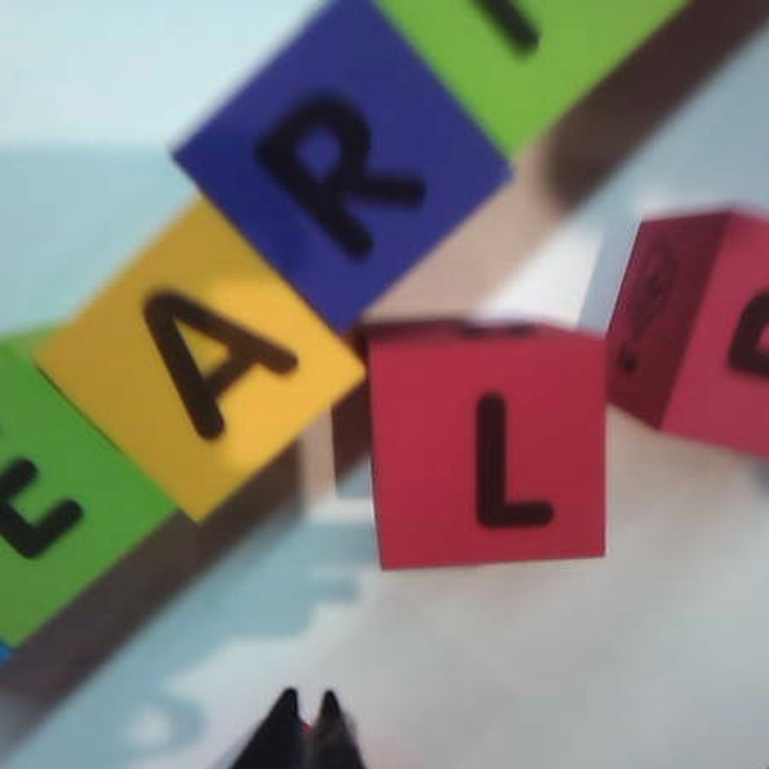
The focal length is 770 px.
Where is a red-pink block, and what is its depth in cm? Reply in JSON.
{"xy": [488, 413], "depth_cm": 16.5}
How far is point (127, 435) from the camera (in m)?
0.161
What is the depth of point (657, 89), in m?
0.203
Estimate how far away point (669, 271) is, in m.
0.183
